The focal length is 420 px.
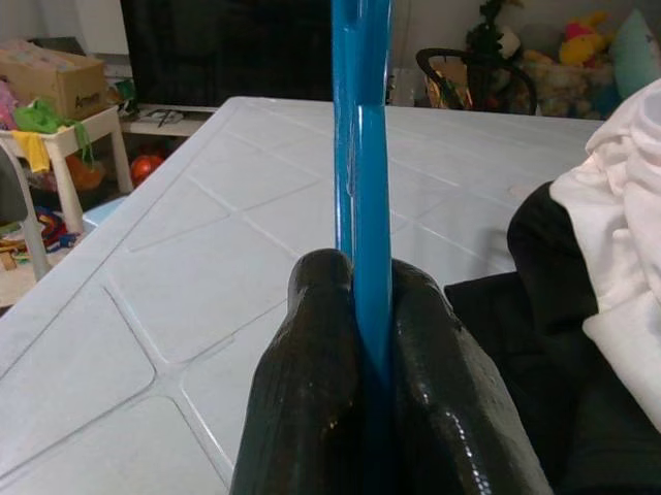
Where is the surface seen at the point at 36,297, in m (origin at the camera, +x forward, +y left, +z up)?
(0.249, 0.177, -0.030)

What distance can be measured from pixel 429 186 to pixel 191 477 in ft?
1.166

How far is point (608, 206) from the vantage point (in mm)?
229

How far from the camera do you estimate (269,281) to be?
27.5 centimetres

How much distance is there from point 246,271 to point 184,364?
87 millimetres

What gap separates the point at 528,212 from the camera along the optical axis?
29.8 cm

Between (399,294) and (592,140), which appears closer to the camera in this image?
(399,294)

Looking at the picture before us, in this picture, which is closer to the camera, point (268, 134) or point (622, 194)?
point (622, 194)

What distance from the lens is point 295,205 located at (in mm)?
378

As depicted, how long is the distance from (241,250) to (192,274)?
0.042 m

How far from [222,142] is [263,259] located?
0.932ft

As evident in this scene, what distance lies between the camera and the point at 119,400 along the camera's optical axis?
18.7cm

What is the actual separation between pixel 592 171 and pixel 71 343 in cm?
31.2

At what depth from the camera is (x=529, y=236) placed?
291 mm

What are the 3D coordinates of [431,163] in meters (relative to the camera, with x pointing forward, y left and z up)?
(0.505, -0.116, 0.101)

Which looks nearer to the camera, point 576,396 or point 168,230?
point 576,396

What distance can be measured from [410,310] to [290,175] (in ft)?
1.271

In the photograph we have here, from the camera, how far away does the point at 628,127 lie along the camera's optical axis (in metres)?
0.253

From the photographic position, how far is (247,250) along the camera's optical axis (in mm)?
307

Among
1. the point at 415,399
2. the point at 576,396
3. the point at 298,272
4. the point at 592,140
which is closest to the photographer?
the point at 415,399

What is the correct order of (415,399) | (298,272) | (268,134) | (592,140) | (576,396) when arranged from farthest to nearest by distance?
(268,134) → (592,140) → (576,396) → (298,272) → (415,399)

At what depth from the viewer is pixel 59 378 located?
0.640 feet

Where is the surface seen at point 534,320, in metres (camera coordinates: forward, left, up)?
(0.219, -0.104, -0.038)
